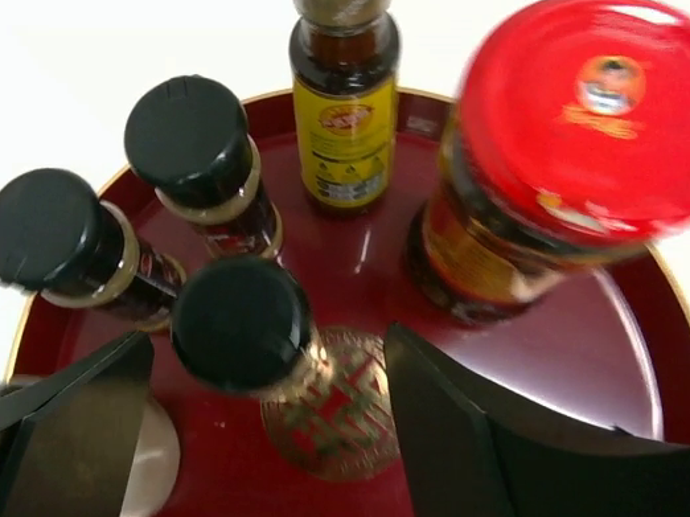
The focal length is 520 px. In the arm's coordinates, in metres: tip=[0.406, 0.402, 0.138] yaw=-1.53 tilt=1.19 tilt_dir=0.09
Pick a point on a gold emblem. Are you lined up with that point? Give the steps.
Gold emblem: pixel (336, 433)
Spot straight below the gripper: (266, 340)
Gap right in the picture ≈ 0.015 m
Gap up in the picture ≈ -0.024 m
Picture right, in the arm's axes = (cos(yaw), sin(yaw)) = (cos(-1.53), sin(-1.53)) = (0.041, -0.999)
Picture up, in the arm's axes = (-sin(yaw), cos(yaw)) = (0.999, 0.041)
Move = gap right * picture right + gap up * picture up = 0.015 * (0.041, -0.999) + (-0.024) * (0.999, 0.041) = (-0.023, -0.016) m
New position = tip + move = (0.406, 0.402) + (-0.023, -0.016) = (0.383, 0.386) m
Length of the move = sqrt((-0.023)^2 + (-0.016)^2) = 0.028 m
Lined up (within 0.02 m)? 0.028 >= 0.02, so no
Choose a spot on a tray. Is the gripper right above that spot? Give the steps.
Tray: pixel (606, 351)
Spot straight below the gripper: (266, 340)
Gap right in the picture ≈ 0.138 m
Gap up in the picture ≈ 0.008 m (measured parallel to the ground, though from here the point appears below the landing spot)
Picture right, in the arm's axes = (cos(yaw), sin(yaw)) = (cos(-1.53), sin(-1.53)) = (0.041, -0.999)
Picture up, in the arm's axes = (-sin(yaw), cos(yaw)) = (0.999, 0.041)
Move = gap right * picture right + gap up * picture up = 0.138 * (0.041, -0.999) + 0.008 * (0.999, 0.041) = (0.014, -0.138) m
New position = tip + move = (0.406, 0.402) + (0.014, -0.138) = (0.420, 0.264) m
Length of the move = sqrt(0.014^2 + (-0.138)^2) = 0.139 m
Lined up (within 0.02 m)? 0.139 >= 0.02, so no
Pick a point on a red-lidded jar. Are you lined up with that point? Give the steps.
Red-lidded jar: pixel (574, 143)
Spot straight below the gripper: (266, 340)
Gap right in the picture ≈ 0.076 m
Gap up in the picture ≈ 0.035 m
Picture right, in the arm's axes = (cos(yaw), sin(yaw)) = (cos(-1.53), sin(-1.53)) = (0.041, -0.999)
Picture up, in the arm's axes = (-sin(yaw), cos(yaw)) = (0.999, 0.041)
Move = gap right * picture right + gap up * picture up = 0.076 * (0.041, -0.999) + 0.035 * (0.999, 0.041) = (0.038, -0.074) m
New position = tip + move = (0.406, 0.402) + (0.038, -0.074) = (0.444, 0.328) m
Length of the move = sqrt(0.038^2 + (-0.074)^2) = 0.083 m
Lined up (within 0.02 m)? 0.083 >= 0.02, so no
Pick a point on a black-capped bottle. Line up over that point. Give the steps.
Black-capped bottle: pixel (57, 242)
Spot straight below the gripper: (266, 340)
Gap right in the picture ≈ -0.065 m
Gap up in the picture ≈ 0.033 m
Picture right, in the arm's axes = (cos(yaw), sin(yaw)) = (cos(-1.53), sin(-1.53)) = (0.041, -0.999)
Picture up, in the arm's axes = (-sin(yaw), cos(yaw)) = (0.999, 0.041)
Move = gap right * picture right + gap up * picture up = -0.065 * (0.041, -0.999) + 0.033 * (0.999, 0.041) = (0.030, 0.066) m
New position = tip + move = (0.406, 0.402) + (0.030, 0.066) = (0.436, 0.468) m
Length of the move = sqrt(0.030^2 + 0.066^2) = 0.072 m
Lined up before moving (within 0.02 m)? 0.072 >= 0.02, so no
